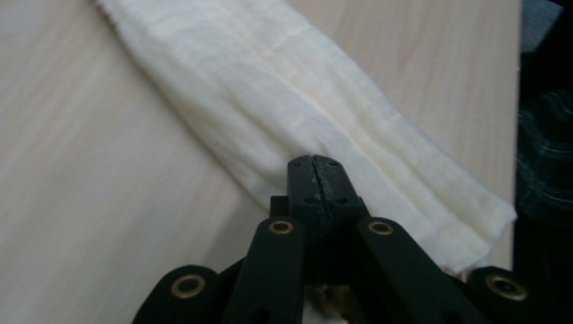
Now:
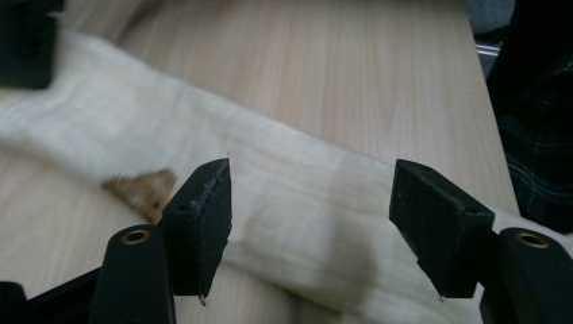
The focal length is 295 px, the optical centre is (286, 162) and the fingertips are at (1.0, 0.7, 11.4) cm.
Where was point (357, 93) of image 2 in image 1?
[379, 22]
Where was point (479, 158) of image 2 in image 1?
[488, 126]
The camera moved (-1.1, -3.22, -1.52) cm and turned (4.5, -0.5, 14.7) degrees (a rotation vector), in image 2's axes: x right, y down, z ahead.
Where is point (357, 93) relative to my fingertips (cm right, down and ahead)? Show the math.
Same point in image 1: (379, 22)
Lens distortion: small
Corrected for the turn = (379, 22) rotated by (-4.5, 0.5, -14.7) degrees = (344, 31)
Shift in y = 31 - 93 = -62 px
Pixels from centre = 31 - 162 = -131 px
Depth = (focal length * move down - pixels from centre * move ahead) / shift = (295 * (-3.22) - (-131) * (-1.52)) / (-62) = (-949.9 - 199.12) / (-62) = -1149.02 / (-62) = 18.5 cm
Right of the camera = (x - centre x) * depth / focal length = (357 - 286) * 18.5 / 295 = 4.5 cm
Down from the camera = (y - centre y) * depth / focal length = (93 - 162) * 18.5 / 295 = -4.3 cm
From the fingertips = (right, down, depth) - fingertips = (4.5, -4.3, 18.5) - (1.0, 0.7, 11.4) = (3.5, -5.0, 7.1) cm
If I closed now, would that point be between the fingertips? no
